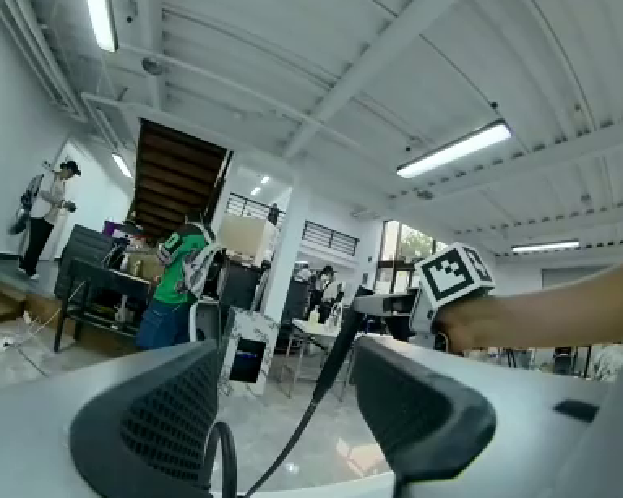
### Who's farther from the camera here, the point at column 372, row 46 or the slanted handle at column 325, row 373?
The point at column 372, row 46.

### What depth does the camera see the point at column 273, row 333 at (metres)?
2.349 metres.

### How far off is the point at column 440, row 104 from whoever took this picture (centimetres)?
181.2 centimetres.

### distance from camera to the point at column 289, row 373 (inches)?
124.4 inches.

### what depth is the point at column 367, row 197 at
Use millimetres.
3640 millimetres.

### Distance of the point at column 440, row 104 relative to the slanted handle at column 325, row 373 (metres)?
2.318 metres.

